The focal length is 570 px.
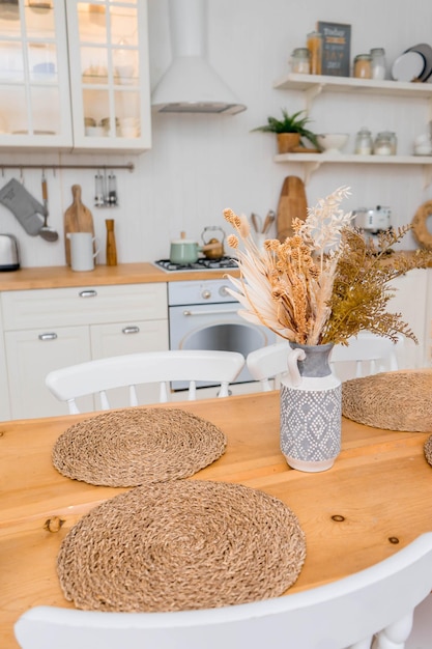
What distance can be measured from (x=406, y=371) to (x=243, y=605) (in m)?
1.17

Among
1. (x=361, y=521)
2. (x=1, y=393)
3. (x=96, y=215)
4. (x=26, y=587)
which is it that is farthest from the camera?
(x=96, y=215)

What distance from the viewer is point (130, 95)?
9.04 feet

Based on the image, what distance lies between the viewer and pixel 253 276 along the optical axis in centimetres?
94

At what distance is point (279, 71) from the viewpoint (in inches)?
129

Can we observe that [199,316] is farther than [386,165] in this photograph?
No

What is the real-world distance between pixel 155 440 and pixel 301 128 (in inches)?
102

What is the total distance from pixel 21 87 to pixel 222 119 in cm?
112

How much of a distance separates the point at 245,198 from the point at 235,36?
0.88 metres

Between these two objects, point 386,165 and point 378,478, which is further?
point 386,165

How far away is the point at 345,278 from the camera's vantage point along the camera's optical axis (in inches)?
37.6

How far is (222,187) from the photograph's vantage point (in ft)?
10.8

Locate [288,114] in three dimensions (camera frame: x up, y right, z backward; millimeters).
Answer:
(1221, 422, -3311)

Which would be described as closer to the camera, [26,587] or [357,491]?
[26,587]

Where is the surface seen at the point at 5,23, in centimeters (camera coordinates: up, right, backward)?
(134, -93, -253)

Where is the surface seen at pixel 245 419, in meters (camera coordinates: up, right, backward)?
(-0.20, 0.06, -1.22)

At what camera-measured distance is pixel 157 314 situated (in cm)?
267

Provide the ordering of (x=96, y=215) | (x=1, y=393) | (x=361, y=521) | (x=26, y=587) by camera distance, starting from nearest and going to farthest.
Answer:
(x=26, y=587) < (x=361, y=521) < (x=1, y=393) < (x=96, y=215)

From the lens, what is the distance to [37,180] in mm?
2951

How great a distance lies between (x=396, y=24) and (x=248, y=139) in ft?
3.93

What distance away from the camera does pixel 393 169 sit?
360cm

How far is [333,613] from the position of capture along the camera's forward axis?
48 centimetres

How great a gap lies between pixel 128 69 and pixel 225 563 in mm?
2568
